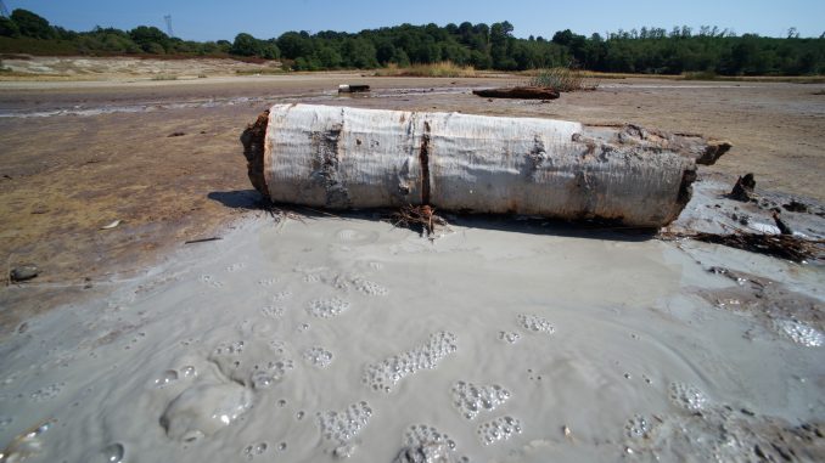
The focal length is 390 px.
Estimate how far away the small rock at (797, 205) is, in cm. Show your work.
Opposite edges: (782, 205), (808, 207)
True span: about 22.5 cm
Apparent span = sqrt((808 - 782)^2 + (207 - 205)^2) = 26 px
Distance from the camera = focal length * true span / apparent span = 390 * 22.5 / 26 = 337.5 cm
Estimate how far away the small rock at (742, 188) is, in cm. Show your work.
Opposite edges: (749, 172), (738, 200)
True span: about 28.3 cm
Apparent span = sqrt((749 - 738)^2 + (200 - 172)^2) = 30 px
Distance from the camera = focal length * true span / apparent span = 390 * 28.3 / 30 = 367.9 cm
